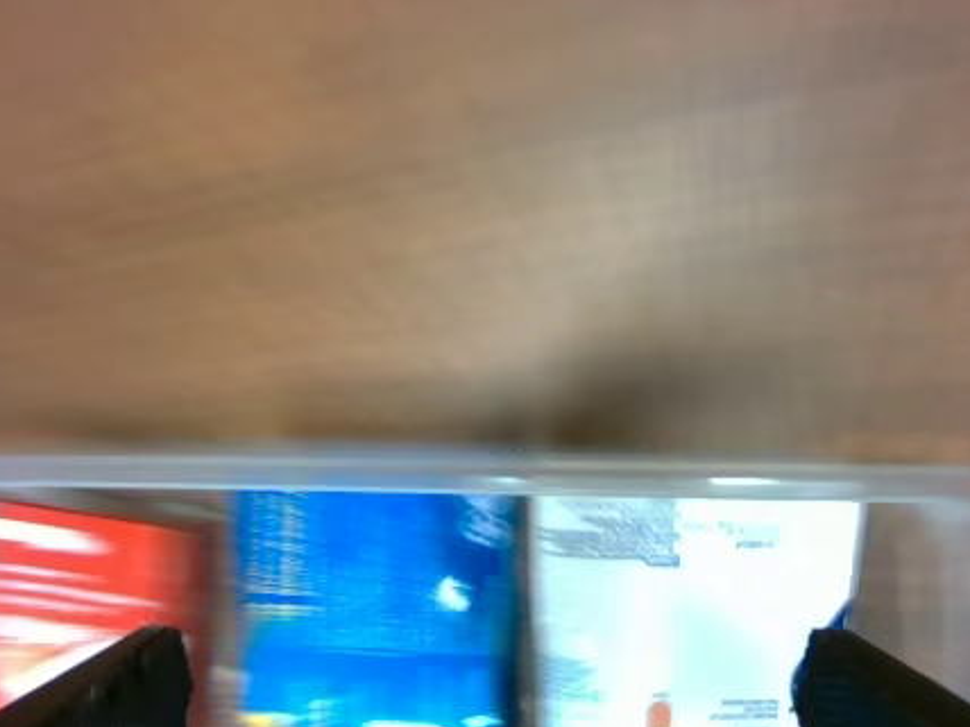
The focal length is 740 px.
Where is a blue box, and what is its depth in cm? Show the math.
Position in the image: (372, 642)
Endpoints: (243, 651), (515, 651)
Size in pixels = 515 - 243 = 272 px
Physical size ≈ 8.1 cm
Distance = focal length · physical size / size in pixels = 740 · 8.1 / 272 = 22.0 cm
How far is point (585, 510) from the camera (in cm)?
18.9
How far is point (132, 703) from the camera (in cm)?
8.2
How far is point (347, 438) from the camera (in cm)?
24.9
